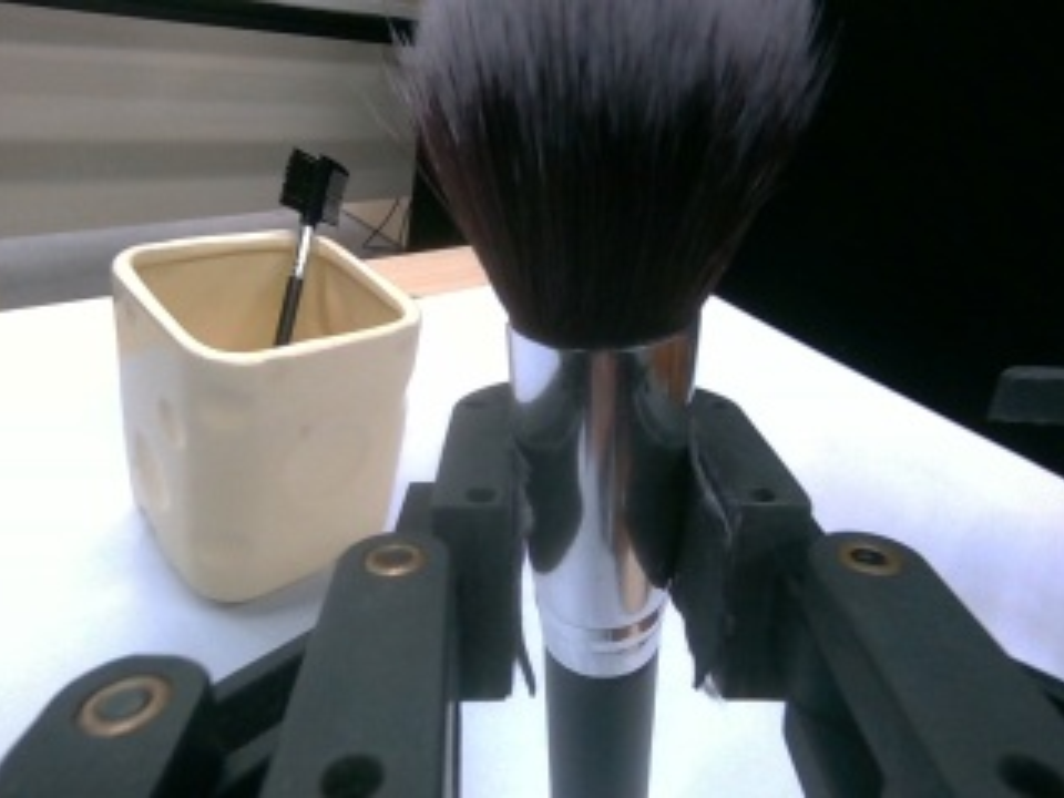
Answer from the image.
Looking at the picture, what's the actual width of the cup? [centimeters]
about 9.7 centimetres
Figure out whether the cup or the brush is nearer the camera.
the brush
